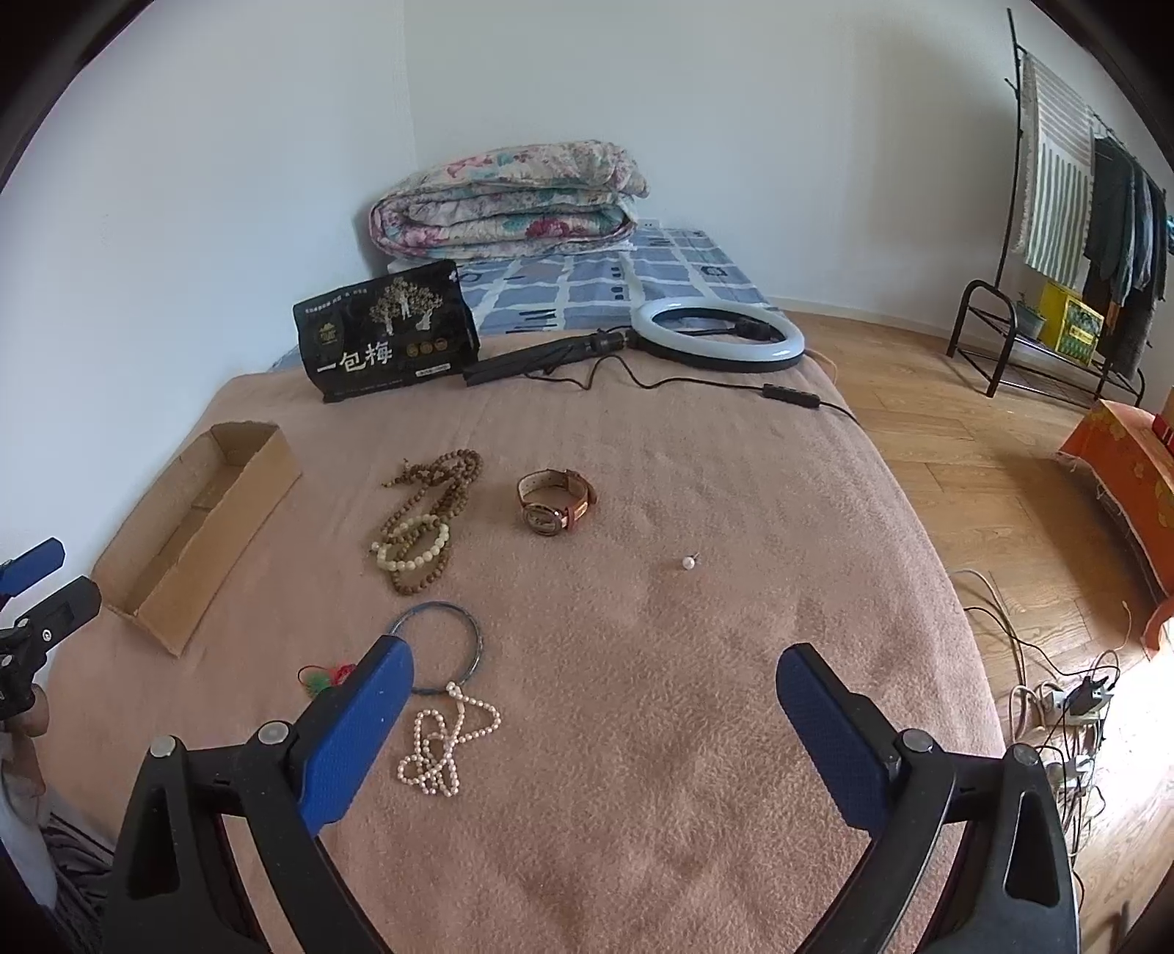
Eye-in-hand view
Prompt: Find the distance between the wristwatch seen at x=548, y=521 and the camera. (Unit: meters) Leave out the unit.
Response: 0.343

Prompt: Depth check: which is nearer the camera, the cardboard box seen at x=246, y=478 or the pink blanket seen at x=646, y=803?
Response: pink blanket

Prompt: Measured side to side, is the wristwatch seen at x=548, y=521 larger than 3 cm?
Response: yes

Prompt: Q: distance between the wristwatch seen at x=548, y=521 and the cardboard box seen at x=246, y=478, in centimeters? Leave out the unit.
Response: 29.6

